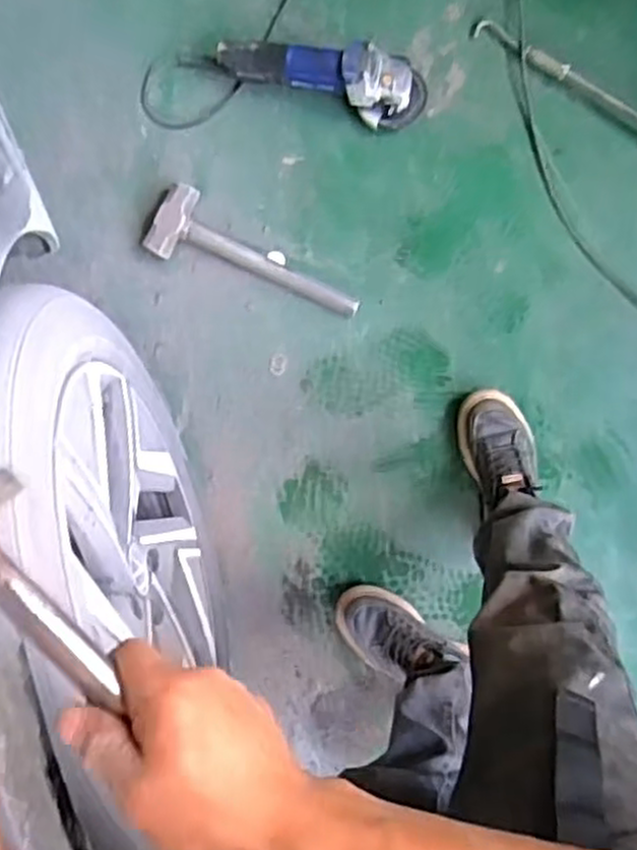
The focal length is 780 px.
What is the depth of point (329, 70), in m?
1.043
